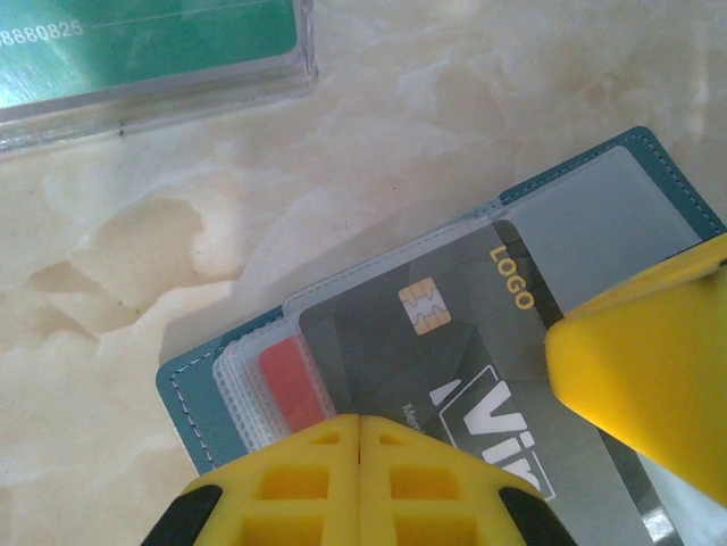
What's the camera's distance to the grey card @ (x=432, y=342)? Tell me briefly. -> The grey card @ (x=432, y=342) is at a depth of 0.099 m.
What depth would a depth sensor at the camera report for the red card @ (x=290, y=387)? Tell me briefly. -> The z-distance from the camera to the red card @ (x=290, y=387) is 0.096 m.
How far is the teal card @ (x=135, y=41) from where the picture was taken? Tell me briefly. -> The depth of the teal card @ (x=135, y=41) is 0.102 m.
